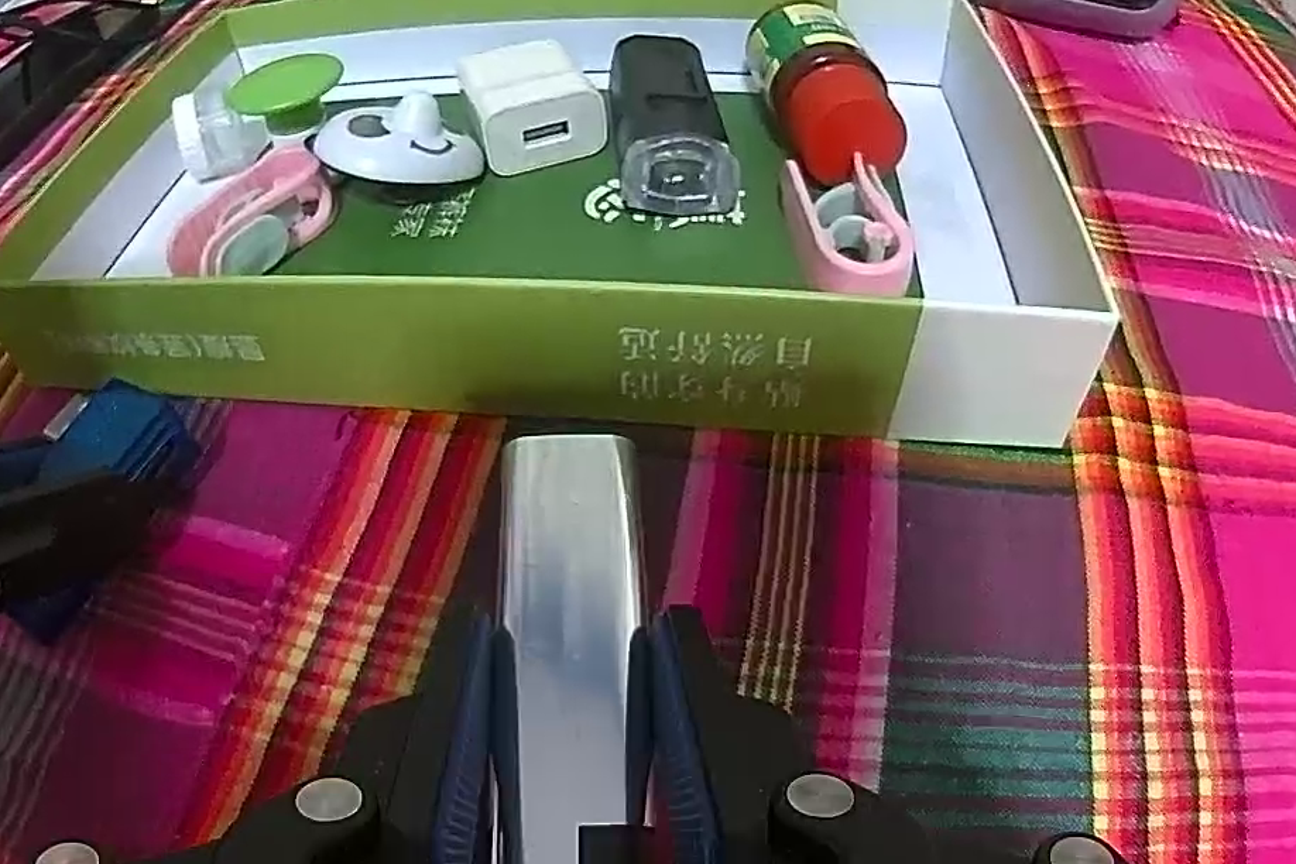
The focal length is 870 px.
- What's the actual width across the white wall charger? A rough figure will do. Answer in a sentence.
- The white wall charger has a width of 3 cm.
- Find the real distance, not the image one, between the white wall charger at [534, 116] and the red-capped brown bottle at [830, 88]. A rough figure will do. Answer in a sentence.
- A string stretched from the white wall charger to the red-capped brown bottle would measure 7 cm.
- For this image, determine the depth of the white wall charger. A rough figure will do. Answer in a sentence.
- In this image, the depth of the white wall charger is roughly 21 cm.
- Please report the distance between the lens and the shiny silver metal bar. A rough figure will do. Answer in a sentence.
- Measured from the camera, the shiny silver metal bar is 12 cm away.
